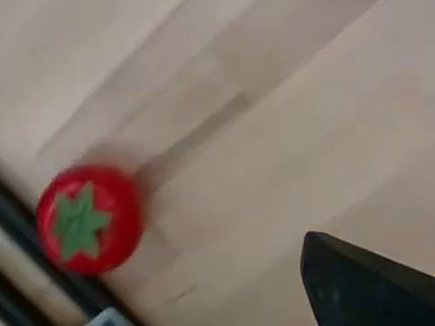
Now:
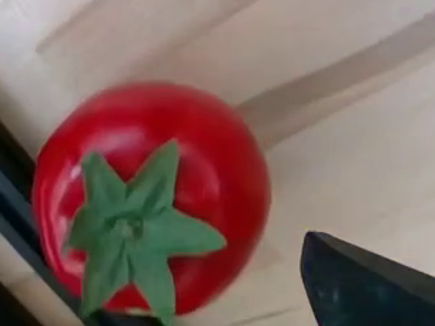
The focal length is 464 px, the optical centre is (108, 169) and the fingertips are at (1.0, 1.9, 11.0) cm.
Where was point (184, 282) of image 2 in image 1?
[104, 244]
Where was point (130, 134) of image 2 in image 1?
[75, 184]
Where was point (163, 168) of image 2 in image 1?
[87, 193]
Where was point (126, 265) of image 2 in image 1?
[78, 239]
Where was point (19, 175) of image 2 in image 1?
[30, 219]
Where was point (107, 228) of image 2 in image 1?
[68, 223]
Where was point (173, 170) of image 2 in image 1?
[91, 194]
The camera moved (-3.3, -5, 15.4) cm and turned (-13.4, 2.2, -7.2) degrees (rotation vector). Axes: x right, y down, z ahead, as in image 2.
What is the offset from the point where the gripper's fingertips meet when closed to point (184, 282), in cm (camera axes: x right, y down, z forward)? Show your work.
In image 1: (104, 244)
Lens distortion: small
Without the rotation = (104, 244) rotated by (13.4, -2.2, 7.2) degrees = (84, 133)
Disparity in y = 133 - 282 = -149 px
Pixels from centre = 133 - 169 = -36 px
Depth = (focal length * move down - pixels from centre * move ahead) / disparity = (464 * (-5) - (-36) * 15.4) / (-149) = (-2320 - (-554.4)) / (-149) = -1765.6 / (-149) = 11.8 cm
Right of the camera = (x - centre x) * depth / focal length = (184 - 108) * 11.8 / 464 = 1.9 cm
Down from the camera = (y - centre y) * depth / focal length = (282 - 169) * 11.8 / 464 = 2.9 cm
From the fingertips = (right, down, depth) - fingertips = (1.9, 2.9, 11.8) - (1.0, 1.9, 11.0) = (0.9, 1.0, 0.8) cm
Would closing now pinch that exact spot? maybe
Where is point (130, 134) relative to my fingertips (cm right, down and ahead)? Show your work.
In image 1: (75, 184)
Lens distortion: small
Without the rotation = (75, 184) rotated by (13.4, -2.2, 7.2) degrees = (61, 69)
Disparity in x = 61 - 130 = -69 px
Pixels from centre = 61 - 108 = -47 px
Depth = (focal length * move right - pixels from centre * move ahead) / disparity = (464 * (-3.3) - (-47) * 15.4) / (-69) = (-1531.2 - (-723.8)) / (-69) = -807.4 / (-69) = 11.7 cm
Right of the camera = (x - centre x) * depth / focal length = (130 - 108) * 11.7 / 464 = 0.6 cm
Down from the camera = (y - centre y) * depth / focal length = (134 - 169) * 11.7 / 464 = -0.9 cm
From the fingertips = (right, down, depth) - fingertips = (0.6, -0.9, 11.7) - (1.0, 1.9, 11.0) = (-0.4, -2.8, 0.7) cm
Would closing now pinch that exact spot? no
